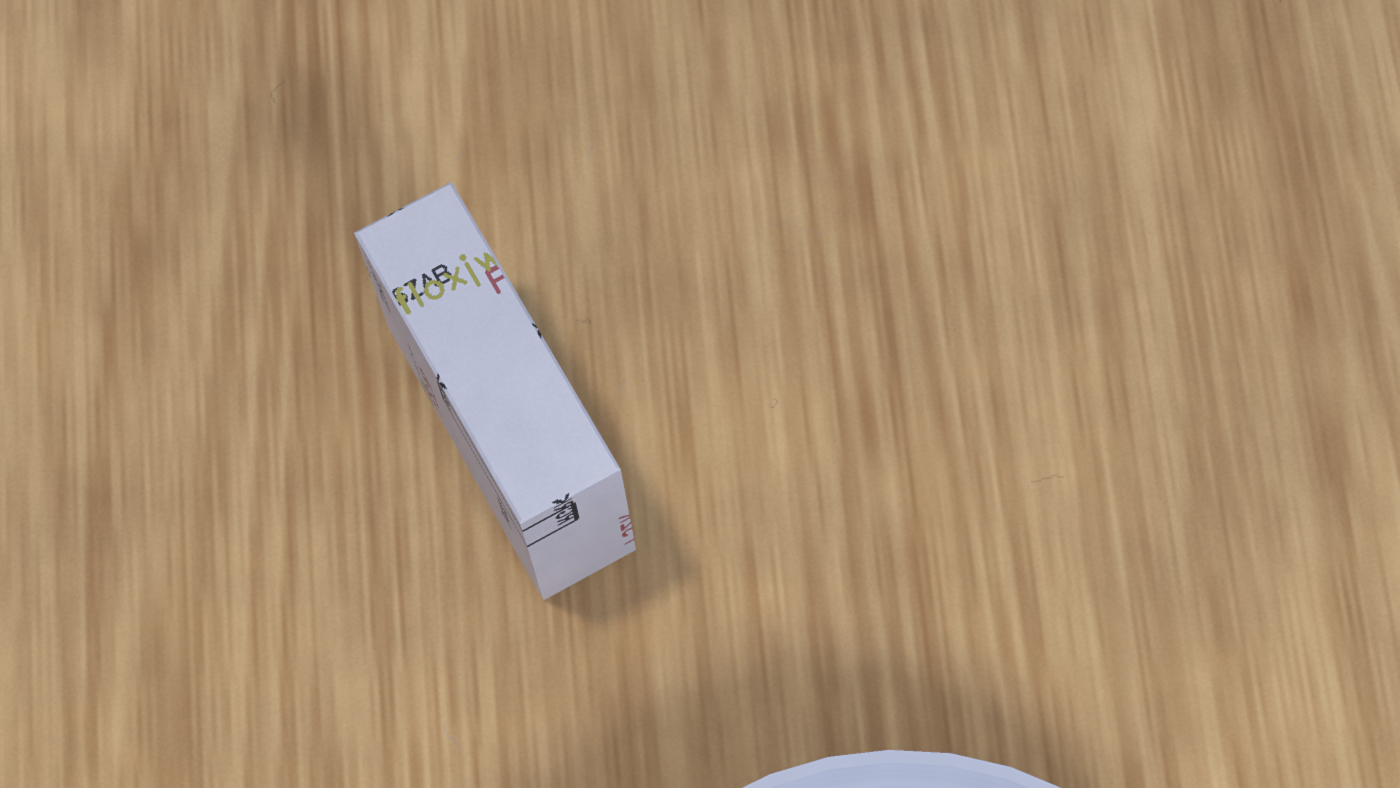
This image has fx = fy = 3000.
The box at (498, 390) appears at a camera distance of 729 mm.
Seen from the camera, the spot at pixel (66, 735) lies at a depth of 772 mm.
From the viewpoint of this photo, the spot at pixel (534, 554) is 743 mm away.
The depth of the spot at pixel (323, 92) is 833 mm.
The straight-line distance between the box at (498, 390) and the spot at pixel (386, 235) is 50 mm.
